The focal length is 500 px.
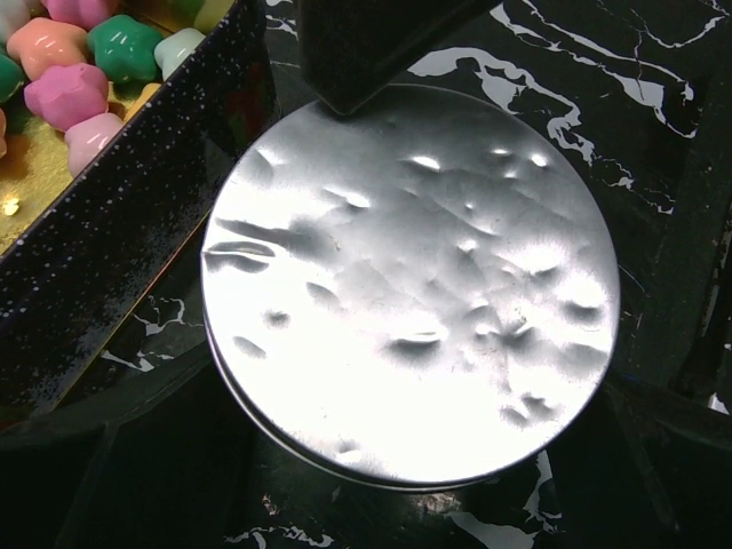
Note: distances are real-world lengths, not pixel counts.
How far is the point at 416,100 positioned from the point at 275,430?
7.3cm

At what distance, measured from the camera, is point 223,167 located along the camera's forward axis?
159 millimetres

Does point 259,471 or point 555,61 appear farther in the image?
point 555,61

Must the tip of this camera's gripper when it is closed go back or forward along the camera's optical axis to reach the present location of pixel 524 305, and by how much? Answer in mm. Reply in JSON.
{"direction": "back", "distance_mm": 58}

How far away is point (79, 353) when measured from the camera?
0.14m

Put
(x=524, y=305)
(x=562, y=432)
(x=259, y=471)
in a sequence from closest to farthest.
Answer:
(x=259, y=471) → (x=562, y=432) → (x=524, y=305)

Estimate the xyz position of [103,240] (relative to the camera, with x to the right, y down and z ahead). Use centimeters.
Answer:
(-6.4, -0.8, 12.5)

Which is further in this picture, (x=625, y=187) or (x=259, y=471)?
(x=625, y=187)

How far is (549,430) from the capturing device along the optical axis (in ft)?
0.23

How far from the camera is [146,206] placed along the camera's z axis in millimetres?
133

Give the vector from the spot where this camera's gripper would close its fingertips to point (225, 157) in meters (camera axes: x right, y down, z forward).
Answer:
(-0.052, -0.055, 0.008)

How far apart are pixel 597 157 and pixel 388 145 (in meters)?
0.12

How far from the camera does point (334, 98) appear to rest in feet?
0.30

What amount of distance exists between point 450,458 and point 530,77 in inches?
6.53

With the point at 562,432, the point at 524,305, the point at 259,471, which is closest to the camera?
the point at 259,471

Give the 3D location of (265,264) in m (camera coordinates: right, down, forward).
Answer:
(-0.018, -0.002, 0.092)

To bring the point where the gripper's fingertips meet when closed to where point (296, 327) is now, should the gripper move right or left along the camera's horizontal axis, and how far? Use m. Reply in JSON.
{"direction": "left", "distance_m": 0.021}

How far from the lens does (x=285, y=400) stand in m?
0.08

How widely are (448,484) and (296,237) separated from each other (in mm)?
51

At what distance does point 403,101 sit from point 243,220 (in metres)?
0.04

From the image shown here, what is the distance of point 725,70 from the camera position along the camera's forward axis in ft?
0.66

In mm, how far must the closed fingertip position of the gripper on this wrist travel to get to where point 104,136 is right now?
109

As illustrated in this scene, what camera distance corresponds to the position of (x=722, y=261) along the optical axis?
0.577 ft

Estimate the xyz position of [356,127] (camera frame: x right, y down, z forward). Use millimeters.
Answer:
(-2, -30, 103)

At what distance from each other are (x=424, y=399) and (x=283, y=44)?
16.0cm

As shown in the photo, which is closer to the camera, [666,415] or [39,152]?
[666,415]

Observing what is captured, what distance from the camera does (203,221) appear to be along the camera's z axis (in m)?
0.17
